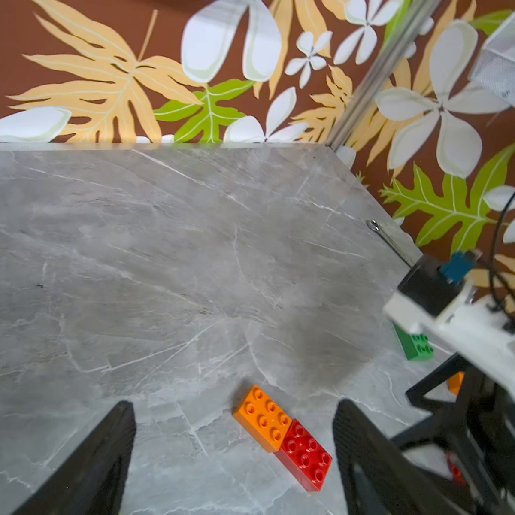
Q: If the picture were rotated 270 degrees clockwise, would the green brick seen at <417, 349> appear above or below the small orange block seen at <260, 415>?
Options: below | above
A: above
Q: If a second camera were placed far out along the first camera's view direction, facing back at it, which object would it see as more distant, the green brick seen at <417, 349> or the small orange block seen at <260, 415>?
Options: the small orange block | the green brick
A: the small orange block
Q: If the robot visits the green brick seen at <417, 349> first and then the small orange block seen at <260, 415>, which way does it travel between them, right or left?
Options: left | right
A: left
Q: To bring the camera into contact with one of the small orange block seen at <260, 415> or the green brick seen at <417, 349>, which needs more travel?
Options: the green brick | the small orange block
A: the green brick
